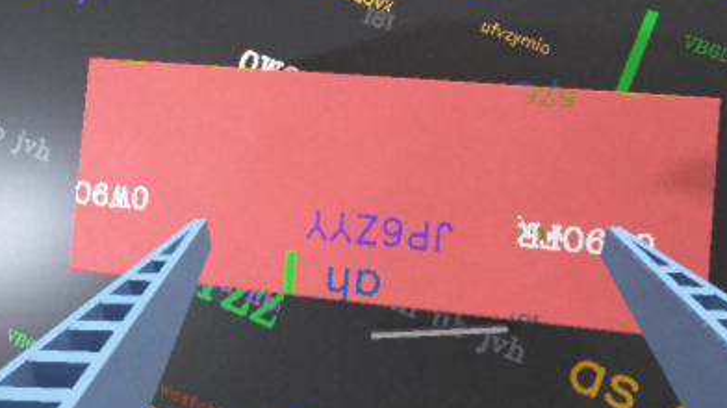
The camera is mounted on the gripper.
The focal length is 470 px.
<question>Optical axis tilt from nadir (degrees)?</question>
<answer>5°.</answer>
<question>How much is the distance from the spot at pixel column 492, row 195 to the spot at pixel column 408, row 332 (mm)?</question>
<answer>110 mm.</answer>
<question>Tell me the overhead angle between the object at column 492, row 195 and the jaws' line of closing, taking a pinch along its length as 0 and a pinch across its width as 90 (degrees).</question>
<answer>4°.</answer>
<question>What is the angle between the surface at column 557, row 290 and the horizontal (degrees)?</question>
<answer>0°.</answer>
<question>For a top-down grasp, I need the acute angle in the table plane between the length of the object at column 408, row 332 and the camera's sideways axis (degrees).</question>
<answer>4°.</answer>
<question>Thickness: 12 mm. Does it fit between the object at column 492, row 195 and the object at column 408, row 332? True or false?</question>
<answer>True.</answer>
